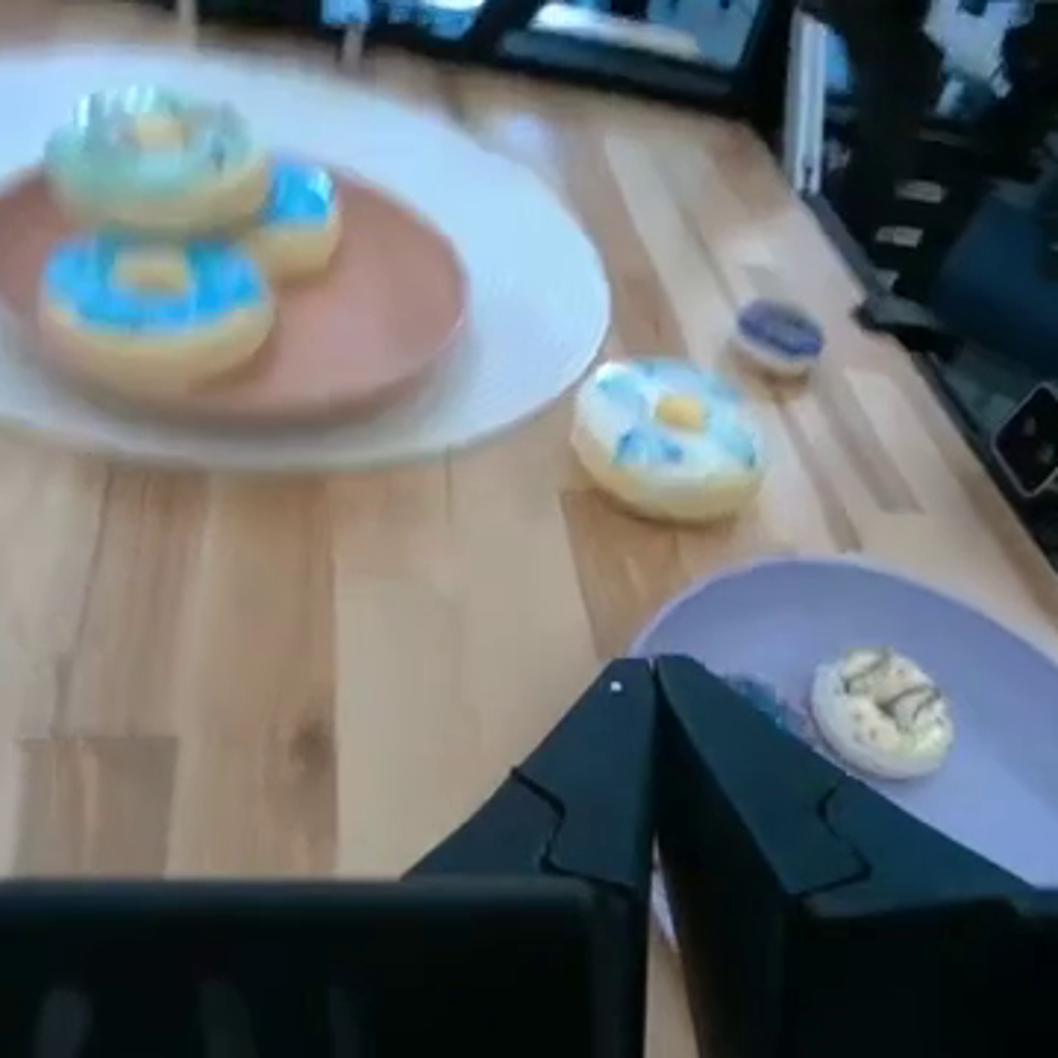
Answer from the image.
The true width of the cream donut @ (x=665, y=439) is 7.7 cm.
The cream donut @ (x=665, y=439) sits 37.4 cm from the camera.
